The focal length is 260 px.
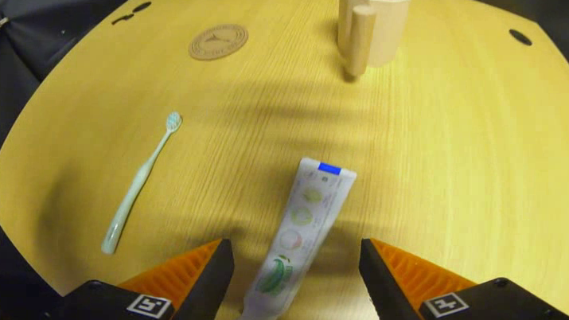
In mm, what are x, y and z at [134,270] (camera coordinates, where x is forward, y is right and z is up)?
(192, -143, -124)

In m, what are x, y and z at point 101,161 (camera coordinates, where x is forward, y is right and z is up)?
(0.253, -0.222, -0.009)

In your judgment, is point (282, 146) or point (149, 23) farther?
point (149, 23)

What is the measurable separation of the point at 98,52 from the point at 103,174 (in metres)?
0.353

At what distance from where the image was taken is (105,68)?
34.6cm

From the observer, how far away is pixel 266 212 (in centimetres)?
21.1

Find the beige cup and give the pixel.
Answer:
[373,25]

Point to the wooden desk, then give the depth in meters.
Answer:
(469,157), 0.207 meters

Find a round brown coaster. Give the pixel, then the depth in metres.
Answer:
(218, 41), 0.330 metres

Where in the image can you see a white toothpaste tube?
(298,240)

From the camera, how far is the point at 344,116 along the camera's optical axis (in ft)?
0.809

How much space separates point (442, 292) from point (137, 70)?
44.1 centimetres

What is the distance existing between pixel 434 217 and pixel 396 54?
233 mm

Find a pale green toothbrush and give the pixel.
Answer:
(138, 185)

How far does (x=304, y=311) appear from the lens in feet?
0.551

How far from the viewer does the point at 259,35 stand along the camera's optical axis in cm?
32.9

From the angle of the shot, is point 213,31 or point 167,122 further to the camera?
point 213,31

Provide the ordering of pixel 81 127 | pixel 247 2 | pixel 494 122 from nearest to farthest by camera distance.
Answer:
pixel 494 122
pixel 81 127
pixel 247 2

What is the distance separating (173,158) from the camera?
0.245m

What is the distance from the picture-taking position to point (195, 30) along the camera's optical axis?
35.7 centimetres

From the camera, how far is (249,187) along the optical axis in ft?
0.733

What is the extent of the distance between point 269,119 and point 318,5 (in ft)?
0.928
